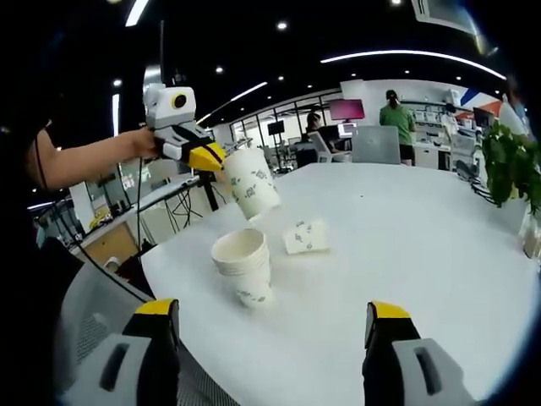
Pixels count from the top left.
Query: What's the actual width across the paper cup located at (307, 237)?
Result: The paper cup located at (307, 237): about 0.088 m.
